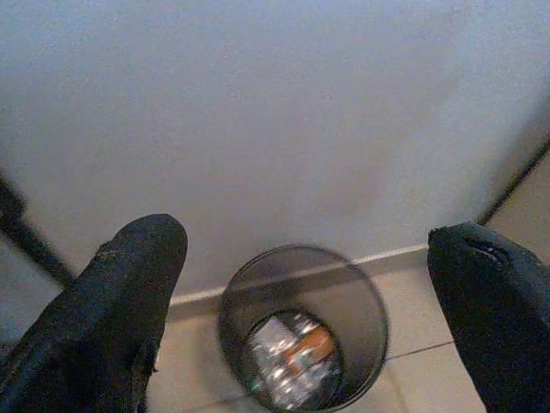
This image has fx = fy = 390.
Can you tell if the surface at [478, 267] is closer to the camera than the surface at [340, 173]? Yes or no?
Answer:
Yes.
Tell me the distance between the camera and the surface at [464, 81]. I need it in inches.
Answer:
19.0 inches.
Is it the surface at [414, 123] or the surface at [136, 276] that's farther from the camera?
Answer:
The surface at [414, 123].
For this image, determine the depth of the surface at [527, 32]. I need it in inches.
Answer:
17.4 inches.
Give me the depth of the surface at [317, 334]. I need it in inches.
Answer:
30.8 inches.
